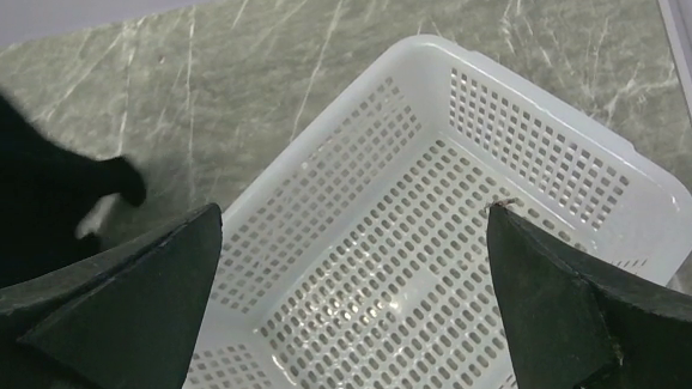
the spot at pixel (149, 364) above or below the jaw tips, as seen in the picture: below
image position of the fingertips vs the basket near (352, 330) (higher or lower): higher
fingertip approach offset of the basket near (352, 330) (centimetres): 7.0
